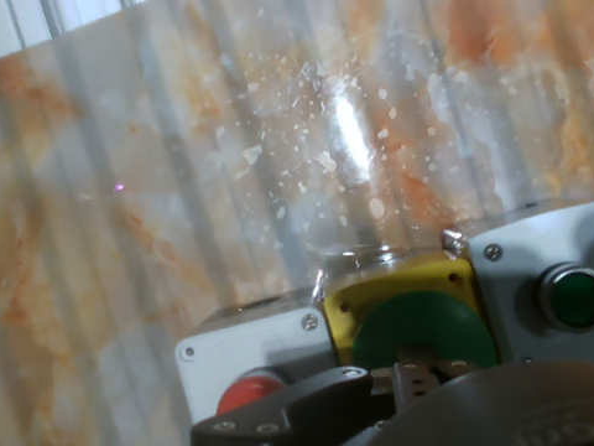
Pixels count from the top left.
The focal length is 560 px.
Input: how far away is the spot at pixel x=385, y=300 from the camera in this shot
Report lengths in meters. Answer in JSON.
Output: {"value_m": 0.236}
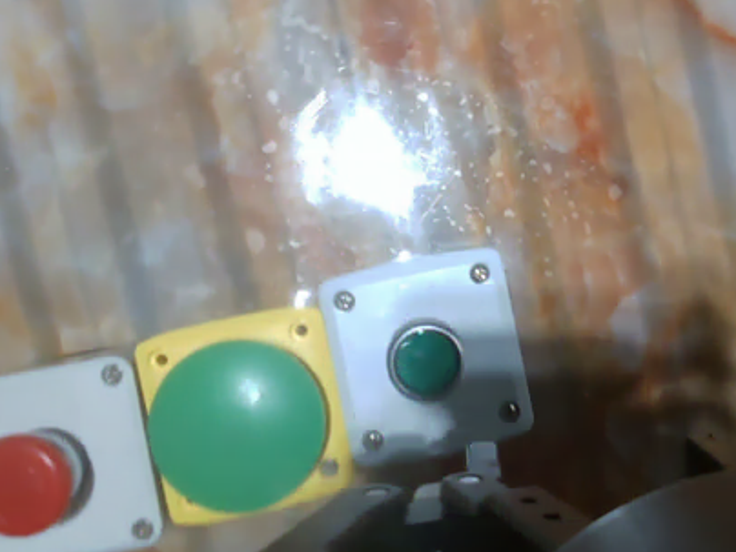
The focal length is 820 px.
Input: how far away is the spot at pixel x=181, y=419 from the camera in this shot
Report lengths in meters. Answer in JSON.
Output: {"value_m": 0.296}
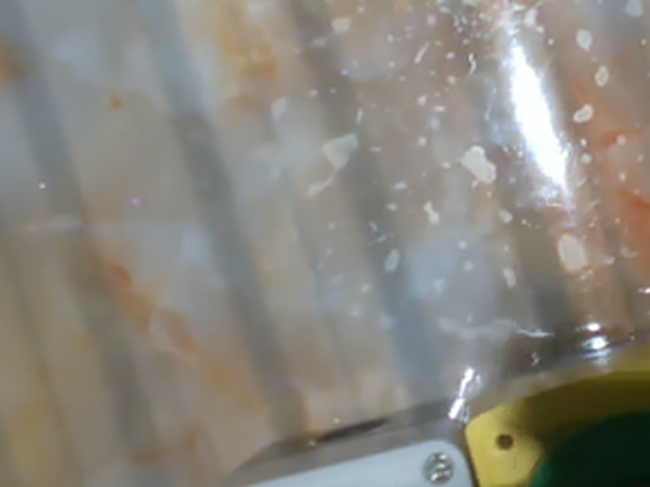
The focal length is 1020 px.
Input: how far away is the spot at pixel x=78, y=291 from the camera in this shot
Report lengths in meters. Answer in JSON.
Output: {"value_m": 0.336}
